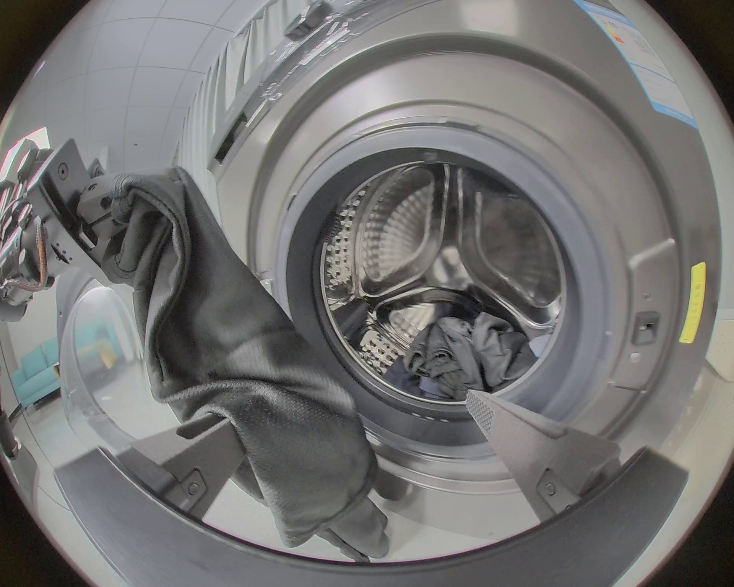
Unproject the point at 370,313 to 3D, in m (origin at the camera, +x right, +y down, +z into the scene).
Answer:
(0.008, 0.056, 0.547)

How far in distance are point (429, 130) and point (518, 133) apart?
0.056 meters

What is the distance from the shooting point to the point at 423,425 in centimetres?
22.2

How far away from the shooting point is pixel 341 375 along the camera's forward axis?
283 mm

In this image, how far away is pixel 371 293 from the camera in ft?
1.737

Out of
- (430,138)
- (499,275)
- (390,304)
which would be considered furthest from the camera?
(390,304)

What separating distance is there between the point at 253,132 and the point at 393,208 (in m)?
0.330

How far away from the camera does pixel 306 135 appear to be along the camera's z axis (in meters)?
0.160

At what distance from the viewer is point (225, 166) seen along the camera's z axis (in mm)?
245

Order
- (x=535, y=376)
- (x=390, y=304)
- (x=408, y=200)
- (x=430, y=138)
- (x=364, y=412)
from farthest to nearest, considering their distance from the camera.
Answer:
(x=390, y=304) > (x=408, y=200) > (x=364, y=412) > (x=535, y=376) > (x=430, y=138)

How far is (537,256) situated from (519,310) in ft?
0.372

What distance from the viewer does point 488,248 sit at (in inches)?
13.56

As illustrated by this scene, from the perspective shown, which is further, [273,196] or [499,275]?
[499,275]

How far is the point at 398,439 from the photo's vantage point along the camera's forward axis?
0.209m

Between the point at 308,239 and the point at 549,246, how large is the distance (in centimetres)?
42.3

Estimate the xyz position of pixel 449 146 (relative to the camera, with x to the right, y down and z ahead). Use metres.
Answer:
(0.051, -0.092, 0.101)

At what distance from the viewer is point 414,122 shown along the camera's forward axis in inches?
4.29

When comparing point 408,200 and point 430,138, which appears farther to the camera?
point 408,200

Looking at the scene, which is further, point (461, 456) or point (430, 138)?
point (461, 456)

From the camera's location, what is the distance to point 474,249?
1.167 feet

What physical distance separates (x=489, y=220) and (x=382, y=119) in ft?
1.011

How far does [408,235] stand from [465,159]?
33.5 centimetres

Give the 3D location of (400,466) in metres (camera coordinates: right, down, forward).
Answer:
(0.046, 0.242, 0.219)
